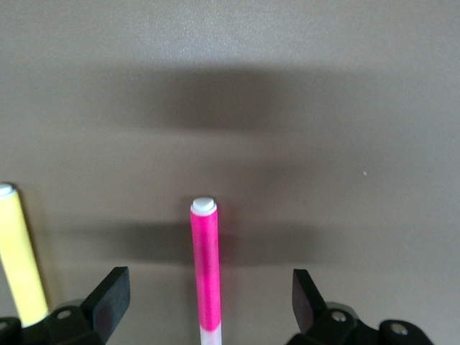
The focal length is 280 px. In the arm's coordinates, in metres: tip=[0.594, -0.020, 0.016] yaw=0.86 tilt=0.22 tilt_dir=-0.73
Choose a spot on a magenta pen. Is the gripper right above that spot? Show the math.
Magenta pen: at (205, 266)
Where the gripper would land: (214, 261)
Offset right in the picture ≈ -0.007 m
Offset up in the picture ≈ -0.003 m
Picture right, in the arm's axes = (cos(yaw), sin(yaw)) = (cos(0.86), sin(0.86)) = (0.652, 0.758)
Picture up, in the arm's axes = (-sin(yaw), cos(yaw)) = (-0.758, 0.652)
Move = offset right × picture right + offset up × picture up = -0.007 × (0.652, 0.758) + (-0.003) × (-0.758, 0.652) = (-0.002, -0.007) m
Goal = tip + move = (0.594, -0.020) + (-0.002, -0.007) = (0.592, -0.027) m
Distance to move = √((-0.002)² + (-0.007)²) = 0.007 m
Lined up (within 0.02 m)? 0.007 < 0.02, so yes
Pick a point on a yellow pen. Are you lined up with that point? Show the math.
Yellow pen: at (19, 259)
Where the gripper would land: (214, 261)
Offset right in the picture ≈ -0.124 m
Offset up in the picture ≈ 0.003 m
Picture right, in the arm's axes = (cos(yaw), sin(yaw)) = (cos(0.86), sin(0.86)) = (0.652, 0.758)
Picture up, in the arm's axes = (-sin(yaw), cos(yaw)) = (-0.758, 0.652)
Move = offset right × picture right + offset up × picture up = -0.124 × (0.652, 0.758) + 0.003 × (-0.758, 0.652) = (-0.083, -0.092) m
Goal = tip + move = (0.594, -0.020) + (-0.083, -0.092) = (0.511, -0.112) m
Distance to move = √((-0.083)² + (-0.092)²) = 0.124 m
Lined up (within 0.02 m)? 0.124 ≥ 0.02, so no
